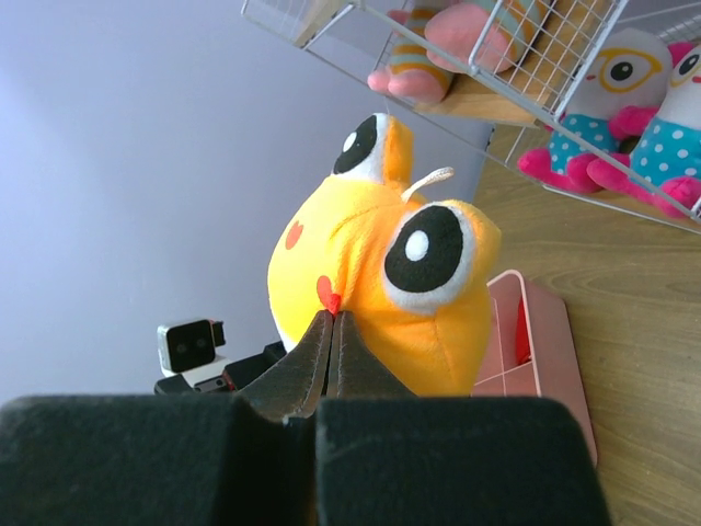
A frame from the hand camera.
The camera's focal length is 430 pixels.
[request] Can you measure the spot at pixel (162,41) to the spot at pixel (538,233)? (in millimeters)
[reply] about 660 mm
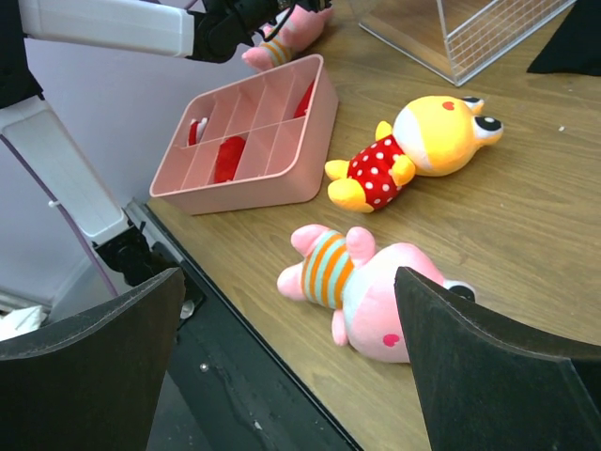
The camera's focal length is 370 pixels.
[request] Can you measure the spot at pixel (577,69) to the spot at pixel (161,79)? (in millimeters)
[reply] about 707 mm
